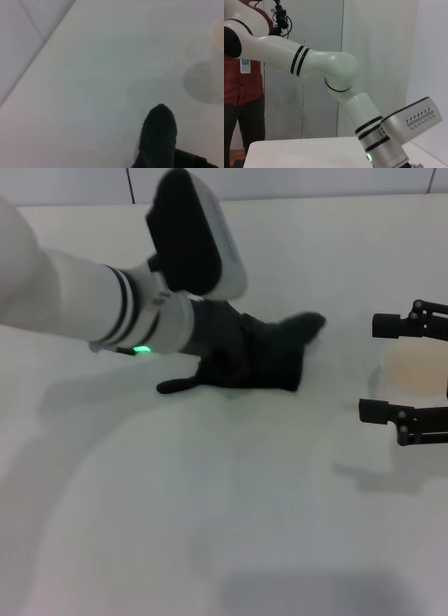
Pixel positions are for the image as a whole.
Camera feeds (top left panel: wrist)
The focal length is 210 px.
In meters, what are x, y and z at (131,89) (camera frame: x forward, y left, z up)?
(0.295, -0.030, -0.006)

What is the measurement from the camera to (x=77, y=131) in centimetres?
27.3

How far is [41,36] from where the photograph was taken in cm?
42.7

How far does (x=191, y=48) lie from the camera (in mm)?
316

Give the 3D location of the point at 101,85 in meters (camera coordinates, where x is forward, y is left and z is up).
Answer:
(0.315, 0.013, 0.000)

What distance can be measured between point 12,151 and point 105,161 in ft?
0.418

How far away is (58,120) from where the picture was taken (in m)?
0.292

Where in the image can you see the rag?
[159, 136]

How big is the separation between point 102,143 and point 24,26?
0.858ft

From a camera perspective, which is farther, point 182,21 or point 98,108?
point 182,21

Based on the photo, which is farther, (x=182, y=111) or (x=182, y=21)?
(x=182, y=21)

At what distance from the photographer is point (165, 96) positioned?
273 millimetres

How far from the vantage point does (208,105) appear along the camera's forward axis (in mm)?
250

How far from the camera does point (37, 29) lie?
415 millimetres

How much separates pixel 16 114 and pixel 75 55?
13.5 cm

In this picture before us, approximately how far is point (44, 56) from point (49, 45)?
0.100ft

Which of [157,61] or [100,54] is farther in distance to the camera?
[100,54]

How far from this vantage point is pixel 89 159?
0.244m
